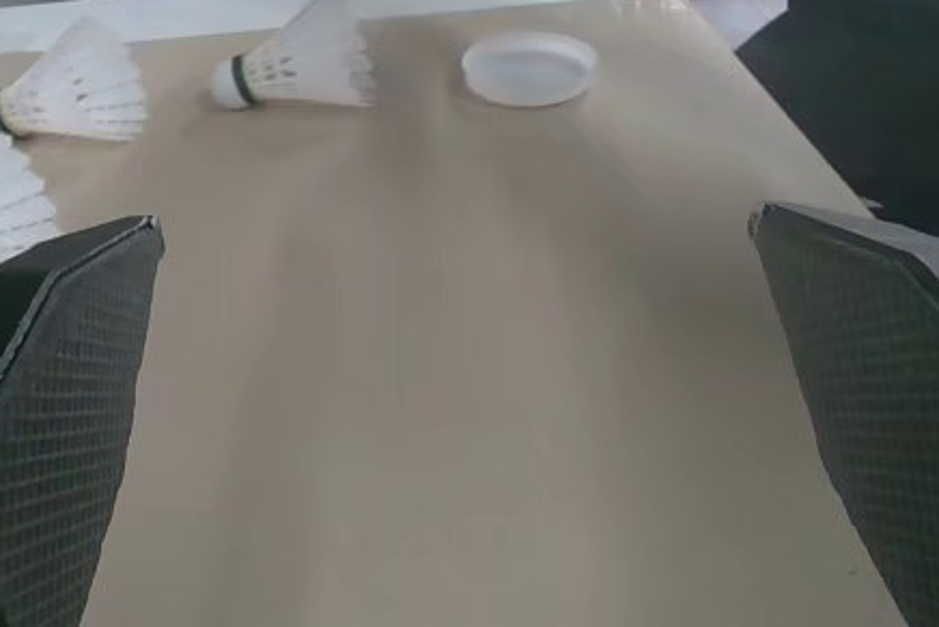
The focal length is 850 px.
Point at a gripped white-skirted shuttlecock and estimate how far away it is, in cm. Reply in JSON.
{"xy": [85, 91], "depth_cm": 40.9}
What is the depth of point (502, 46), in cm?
46.9
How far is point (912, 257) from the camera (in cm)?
7.5
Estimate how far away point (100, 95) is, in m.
0.41
